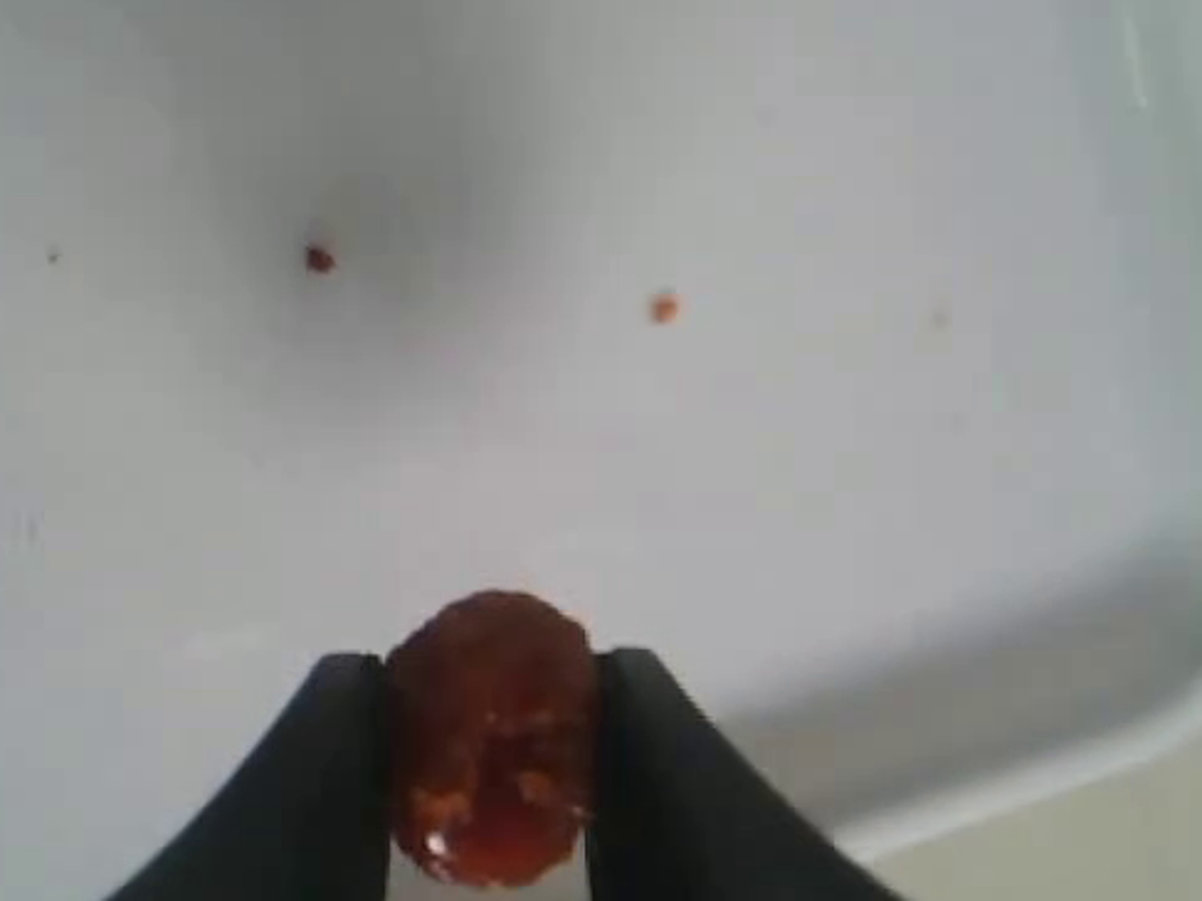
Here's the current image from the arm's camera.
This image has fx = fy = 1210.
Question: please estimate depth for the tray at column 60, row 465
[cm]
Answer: About 14.1 cm from the camera.

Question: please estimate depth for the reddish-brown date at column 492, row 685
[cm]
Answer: About 10.8 cm from the camera.

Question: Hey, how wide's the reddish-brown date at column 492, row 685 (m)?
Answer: Close to 0.018 m.

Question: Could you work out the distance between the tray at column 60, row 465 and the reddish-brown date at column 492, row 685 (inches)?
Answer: The distance is about 2.4 in.

